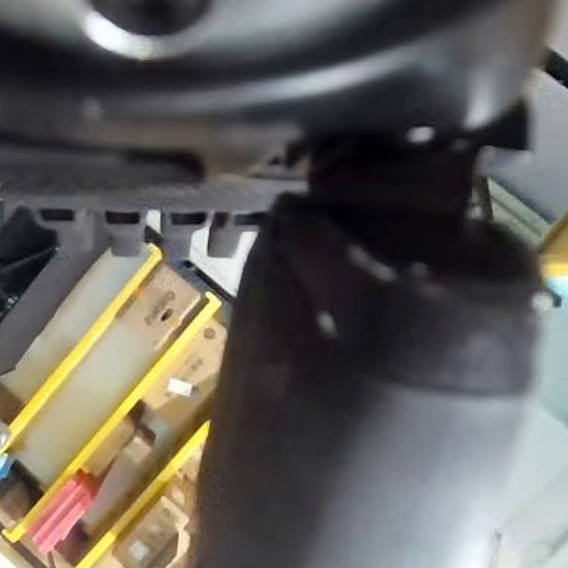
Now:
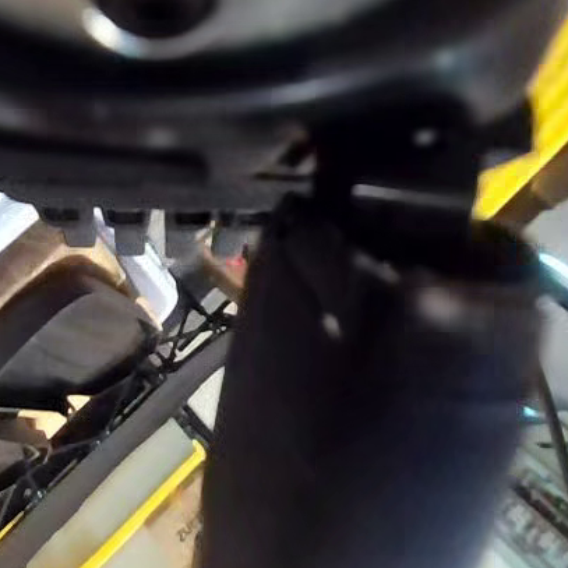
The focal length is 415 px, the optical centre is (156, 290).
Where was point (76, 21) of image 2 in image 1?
moved
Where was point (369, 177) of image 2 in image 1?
on the gripper
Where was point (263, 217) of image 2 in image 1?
on the gripper
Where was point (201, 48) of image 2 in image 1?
moved
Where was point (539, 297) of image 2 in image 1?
on the gripper
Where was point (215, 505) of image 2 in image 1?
on the gripper
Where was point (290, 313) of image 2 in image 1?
on the gripper
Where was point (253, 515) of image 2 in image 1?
on the gripper
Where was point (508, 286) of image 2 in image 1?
on the gripper
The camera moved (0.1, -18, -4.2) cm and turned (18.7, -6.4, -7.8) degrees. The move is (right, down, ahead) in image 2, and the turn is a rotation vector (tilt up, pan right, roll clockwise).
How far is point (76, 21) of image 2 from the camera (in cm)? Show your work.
Match in image 1: it moved, so can't triangulate
Depth by eye ≈ 4.1 cm
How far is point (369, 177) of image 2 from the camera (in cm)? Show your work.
Match in image 1: it moves with the camera, so can't triangulate
Depth by eye ≈ 4.8 cm
